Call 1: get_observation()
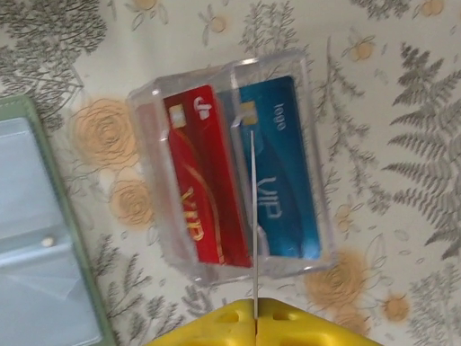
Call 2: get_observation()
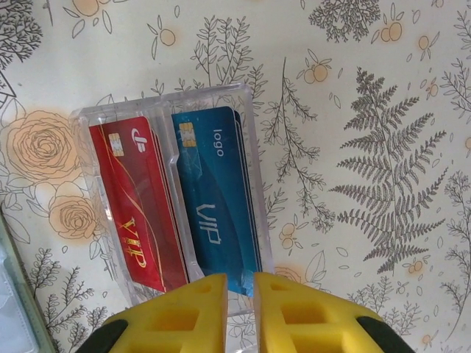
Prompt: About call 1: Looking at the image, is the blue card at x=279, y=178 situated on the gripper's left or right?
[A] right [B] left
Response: [A] right

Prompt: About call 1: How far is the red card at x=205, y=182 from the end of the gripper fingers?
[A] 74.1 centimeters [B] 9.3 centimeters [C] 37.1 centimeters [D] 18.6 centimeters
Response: [B] 9.3 centimeters

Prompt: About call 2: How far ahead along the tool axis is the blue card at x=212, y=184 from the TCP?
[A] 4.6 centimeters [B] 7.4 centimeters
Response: [A] 4.6 centimeters

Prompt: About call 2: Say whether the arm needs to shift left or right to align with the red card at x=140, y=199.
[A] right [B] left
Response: [B] left

